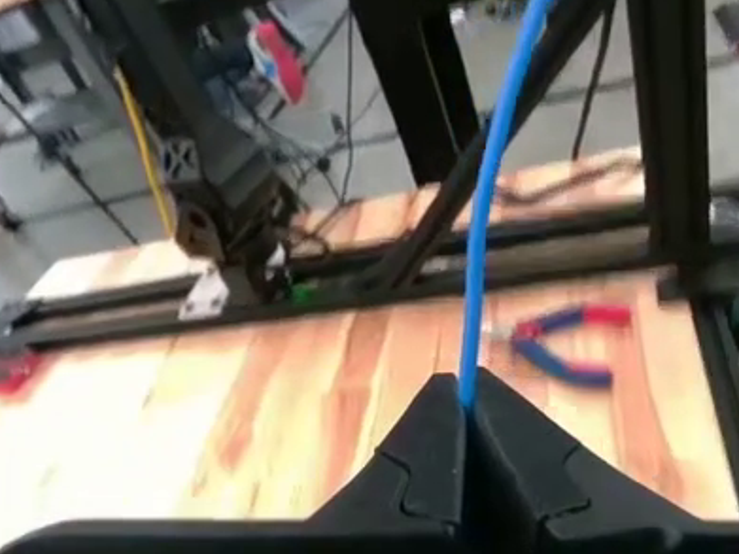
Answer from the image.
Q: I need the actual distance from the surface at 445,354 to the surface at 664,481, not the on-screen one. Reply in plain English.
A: Looks like 17.9 cm.
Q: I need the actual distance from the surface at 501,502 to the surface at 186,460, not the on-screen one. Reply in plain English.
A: Looks like 44.3 cm.
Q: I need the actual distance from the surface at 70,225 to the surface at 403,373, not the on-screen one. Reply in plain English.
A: Looks like 287.1 cm.
